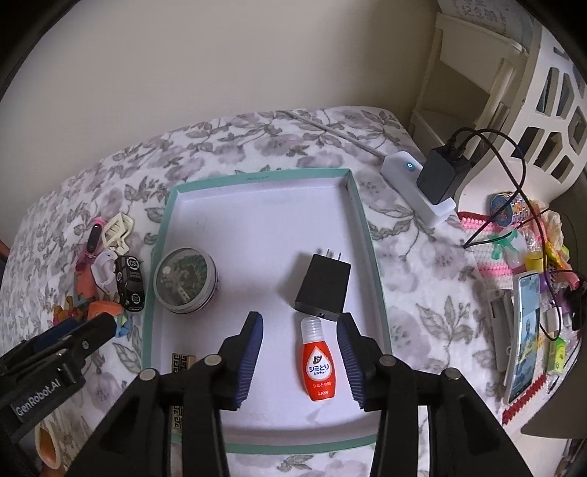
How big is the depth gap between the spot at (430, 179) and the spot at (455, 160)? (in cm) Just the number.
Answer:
4.0
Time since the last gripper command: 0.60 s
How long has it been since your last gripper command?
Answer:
It has been 0.60 seconds since my last gripper command.
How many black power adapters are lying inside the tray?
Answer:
There is one black power adapter in the tray.
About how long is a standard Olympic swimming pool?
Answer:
50 metres
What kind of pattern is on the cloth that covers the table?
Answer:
A grey and white floral pattern
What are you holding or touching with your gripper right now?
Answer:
My gripper isn't holding anything.
